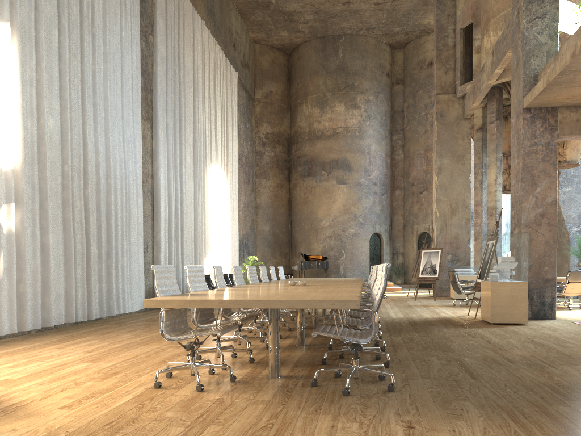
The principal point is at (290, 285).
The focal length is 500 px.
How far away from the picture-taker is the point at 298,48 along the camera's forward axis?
937 inches

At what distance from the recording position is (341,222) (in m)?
22.9

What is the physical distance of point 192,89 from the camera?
14.5 m

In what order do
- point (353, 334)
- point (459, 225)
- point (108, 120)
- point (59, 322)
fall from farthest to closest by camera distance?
point (459, 225)
point (108, 120)
point (59, 322)
point (353, 334)

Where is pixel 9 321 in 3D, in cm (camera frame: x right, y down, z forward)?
(-397, 51, 705)

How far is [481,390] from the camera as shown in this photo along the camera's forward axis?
13.0ft

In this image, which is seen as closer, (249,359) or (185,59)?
(249,359)

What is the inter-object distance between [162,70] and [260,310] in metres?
9.02

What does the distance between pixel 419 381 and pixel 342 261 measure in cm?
1886

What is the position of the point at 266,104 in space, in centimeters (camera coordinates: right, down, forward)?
(-115, -862, 2380)

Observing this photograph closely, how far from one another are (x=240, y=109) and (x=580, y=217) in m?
13.4

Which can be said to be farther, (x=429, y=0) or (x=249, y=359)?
(x=429, y=0)

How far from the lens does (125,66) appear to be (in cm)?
1049

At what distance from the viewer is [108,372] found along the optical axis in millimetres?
4801

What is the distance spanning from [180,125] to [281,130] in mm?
11572

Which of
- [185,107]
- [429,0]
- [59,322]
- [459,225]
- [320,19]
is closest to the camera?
[59,322]

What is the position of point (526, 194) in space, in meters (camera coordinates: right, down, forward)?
(4.32, -1.66, 9.11)

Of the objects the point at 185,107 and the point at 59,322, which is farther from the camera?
the point at 185,107

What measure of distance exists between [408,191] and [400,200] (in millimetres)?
670

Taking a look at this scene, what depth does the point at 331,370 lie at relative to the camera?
13.6 ft

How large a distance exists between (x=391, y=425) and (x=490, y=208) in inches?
532

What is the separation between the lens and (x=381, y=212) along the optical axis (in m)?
23.5

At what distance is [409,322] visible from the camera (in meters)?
8.94
